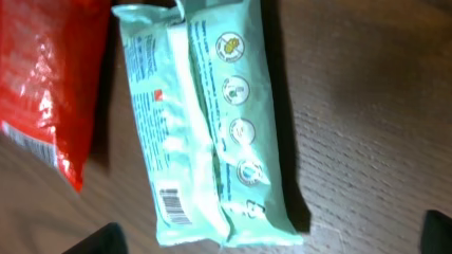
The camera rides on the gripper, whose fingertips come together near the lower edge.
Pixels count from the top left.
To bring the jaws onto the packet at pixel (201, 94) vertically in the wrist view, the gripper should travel 16 mm up.
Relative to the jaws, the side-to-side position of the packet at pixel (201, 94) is 30 mm left.
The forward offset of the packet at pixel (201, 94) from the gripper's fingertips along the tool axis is 77 mm.
